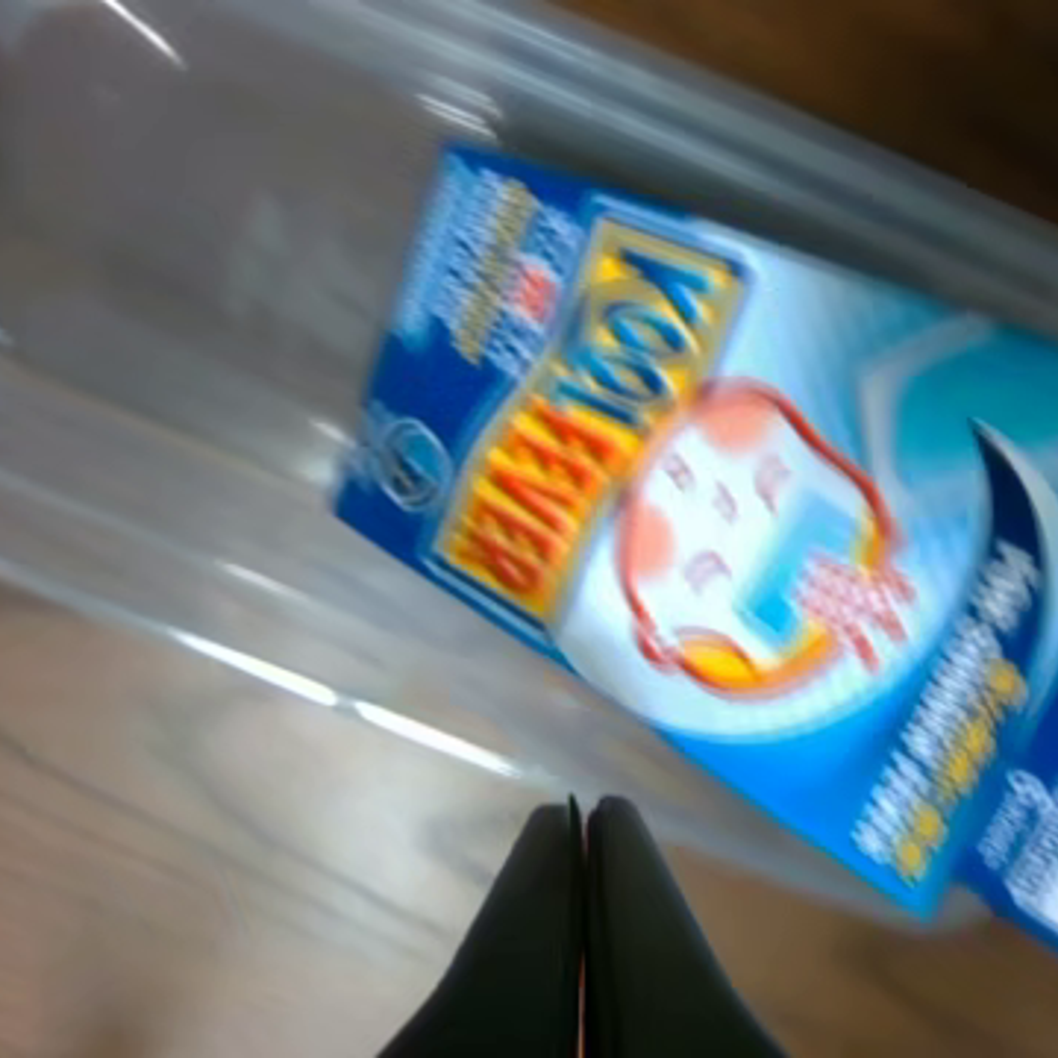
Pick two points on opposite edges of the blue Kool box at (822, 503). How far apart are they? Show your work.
Real size ≈ 10.0 cm
Endpoints: (716, 775), (906, 291)
Size in pixels = √((906 − 716)² + (775 − 291)²) = 520 px
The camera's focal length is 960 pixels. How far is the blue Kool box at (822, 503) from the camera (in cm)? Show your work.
Depth = focal length × real size / size in pixels = 960 × 10.0 / 520 = 18.5 cm
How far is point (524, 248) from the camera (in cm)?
21.7
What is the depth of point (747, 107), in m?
0.251
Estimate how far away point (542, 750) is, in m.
0.296
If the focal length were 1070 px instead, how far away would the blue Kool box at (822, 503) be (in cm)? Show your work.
Depth = focal length × real size / size in pixels = 1070 × 10.0 / 520 = 20.6 cm
